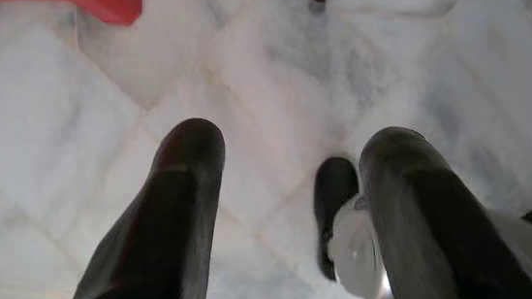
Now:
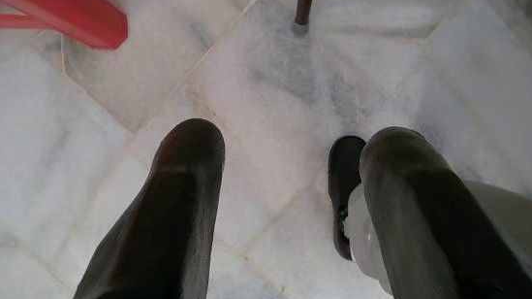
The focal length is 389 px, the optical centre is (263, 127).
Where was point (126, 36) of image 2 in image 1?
[141, 12]
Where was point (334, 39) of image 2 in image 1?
[351, 17]
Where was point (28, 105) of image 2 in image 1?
[40, 81]
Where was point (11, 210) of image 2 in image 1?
[21, 186]
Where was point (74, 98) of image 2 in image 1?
[87, 74]
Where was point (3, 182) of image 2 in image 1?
[14, 158]
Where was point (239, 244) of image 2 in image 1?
[252, 222]
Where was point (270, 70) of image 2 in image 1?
[286, 48]
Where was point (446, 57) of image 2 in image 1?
[463, 37]
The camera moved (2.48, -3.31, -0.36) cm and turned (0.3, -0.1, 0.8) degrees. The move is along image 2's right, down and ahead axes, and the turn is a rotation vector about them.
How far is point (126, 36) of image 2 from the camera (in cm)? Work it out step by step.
Match in image 1: (141, 12)
Lens distortion: small
Without the rotation = (141, 12) rotated by (-0.3, 0.1, -0.8) degrees = (140, 16)
Shift in y = 16 − 36 = -20 px
Pixels from centre = 16 − 127 = -111 px
Depth = (focal length × move down − pixels from centre × move ahead) / shift = (389 × (-3.31) − (-111) × (-0.36)) / (-20) = (-1287.59 − 39.96) / (-20) = -1327.55 / (-20) = 66.4 cm
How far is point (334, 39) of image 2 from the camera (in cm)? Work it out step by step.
Match in image 1: (351, 17)
Lens distortion: small
Without the rotation = (351, 17) rotated by (-0.3, 0.1, -0.8) degrees = (350, 18)
Shift in y = 18 − 39 = -21 px
Pixels from centre = 18 − 127 = -109 px
Depth = (focal length × move down − pixels from centre × move ahead) / shift = (389 × (-3.31) − (-109) × (-0.36)) / (-21) = (-1287.59 − 39.24) / (-21) = -1326.83 / (-21) = 63.2 cm
